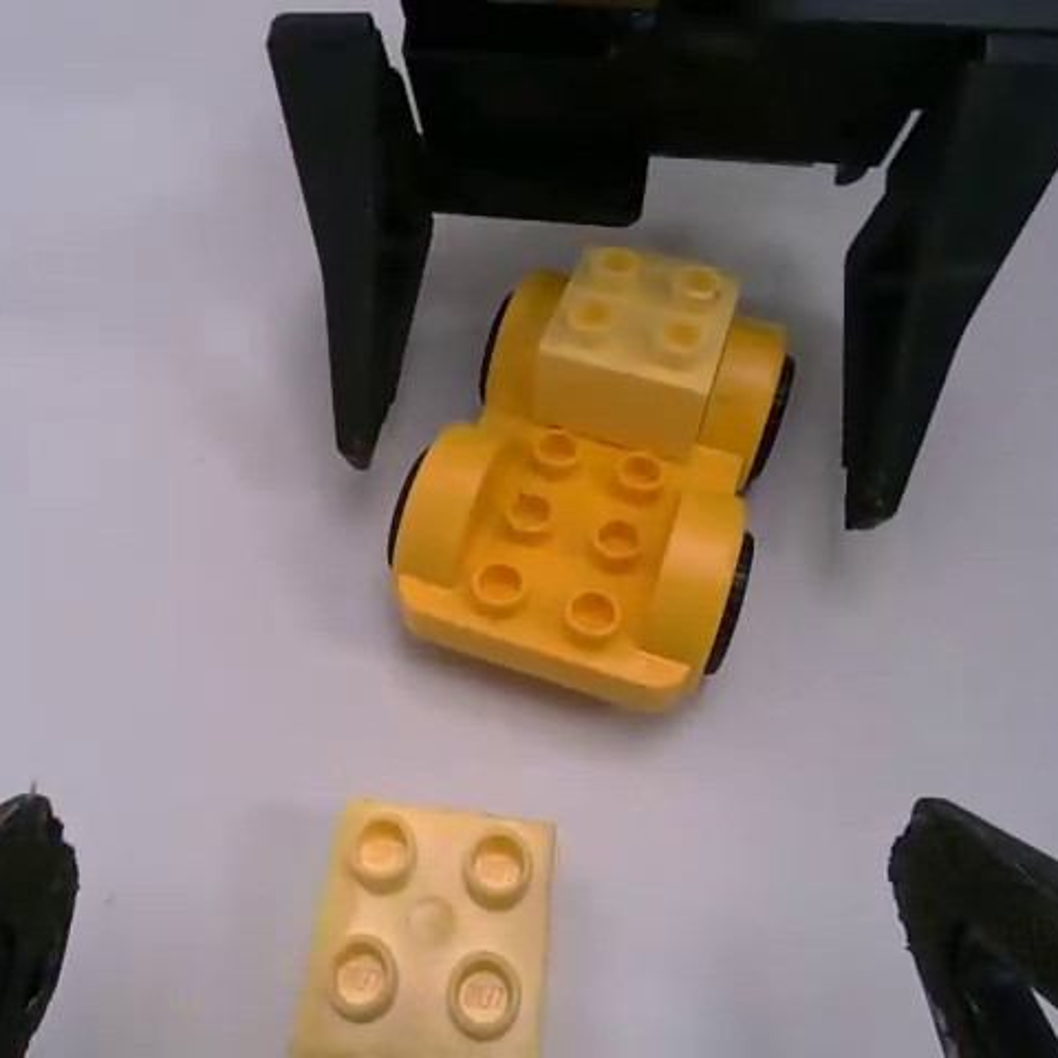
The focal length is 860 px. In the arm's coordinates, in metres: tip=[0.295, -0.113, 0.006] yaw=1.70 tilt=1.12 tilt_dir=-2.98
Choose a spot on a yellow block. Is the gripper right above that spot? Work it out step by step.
Yellow block: pixel (435, 915)
Going straight down, the gripper lands at: (487, 915)
Error right in the picture ≈ -0.007 m
Error up in the picture ≈ 0.000 m
Picture right, in the arm's axes = (cos(yaw), sin(yaw)) = (cos(1.70), sin(1.70)) = (-0.129, 0.992)
Picture up, in the arm's axes = (-sin(yaw), cos(yaw)) = (-0.992, -0.129)
Move = error right × picture right + error up × picture up = -0.007 × (-0.129, 0.992) + 0.000 × (-0.992, -0.129) = (0.001, -0.007) m
New position = tip + move = (0.295, -0.113) + (0.001, -0.007) = (0.296, -0.120) m
Length of the move = √(0.001² + (-0.007)²) = 0.007 m
Lined up (within 0.02 m)? 0.007 < 0.02, so yes
